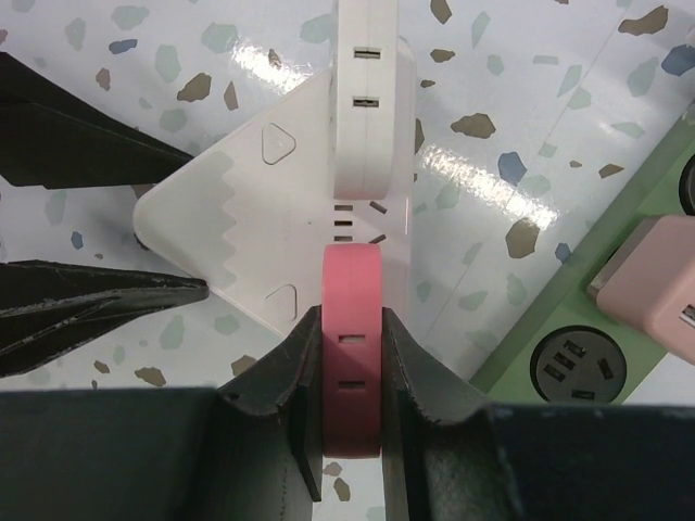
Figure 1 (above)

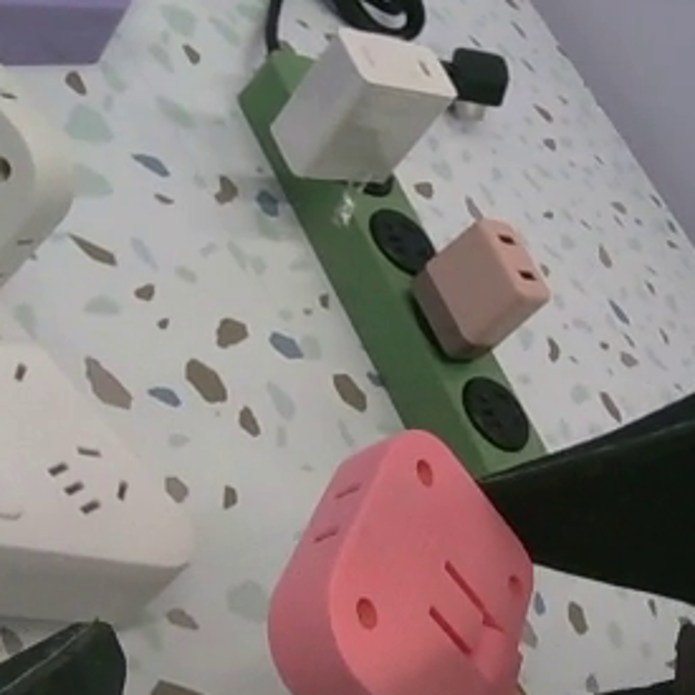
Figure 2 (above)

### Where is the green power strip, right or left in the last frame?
right

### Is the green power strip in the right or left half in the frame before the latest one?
right

